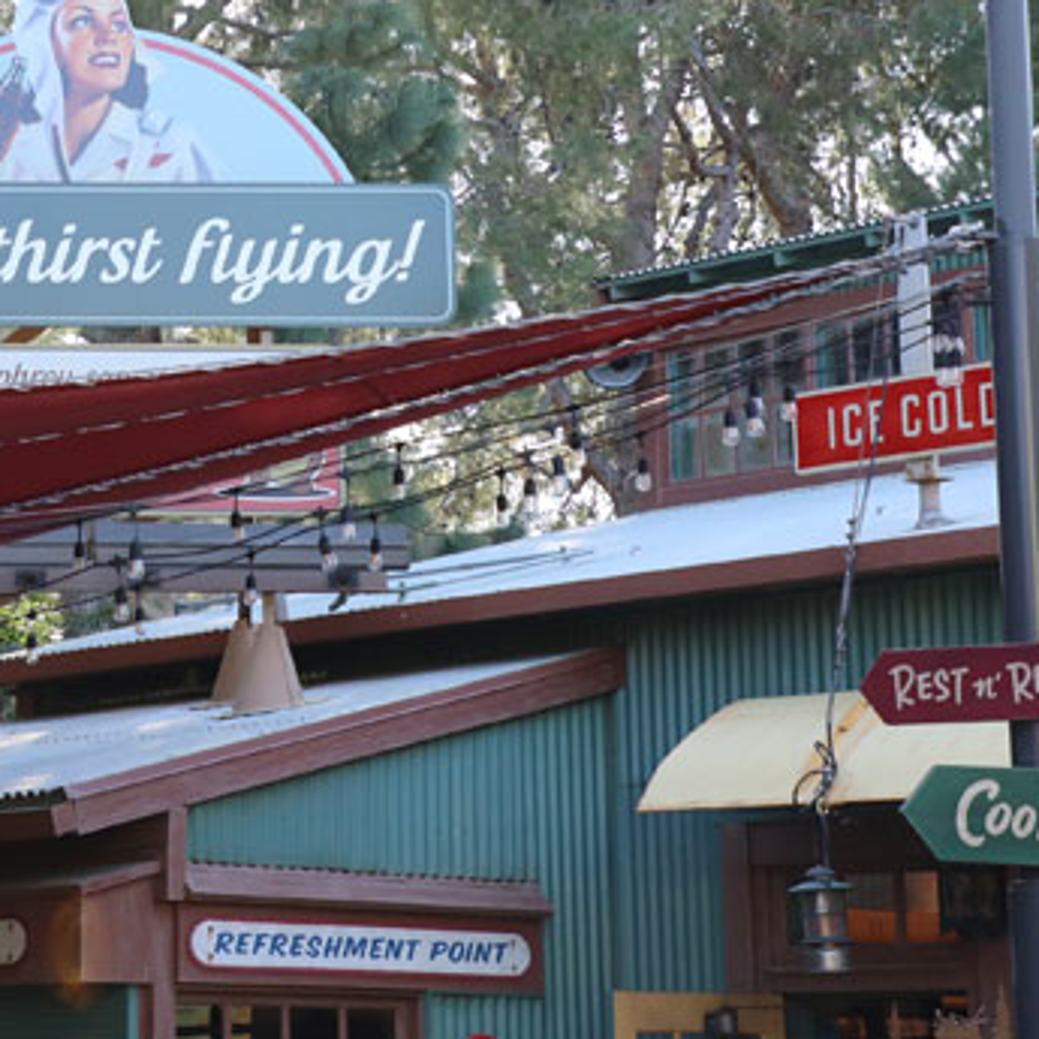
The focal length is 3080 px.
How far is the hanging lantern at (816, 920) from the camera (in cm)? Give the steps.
Edge pixels: (820, 865), (822, 974)
Physical size ≈ 38.0 cm
Size in the image = √((822 − 820)² + (974 − 865)²) = 109 px
Depth = focal length × physical size / size in the image = 3080 × 38.0 / 109 = 1073.8 cm
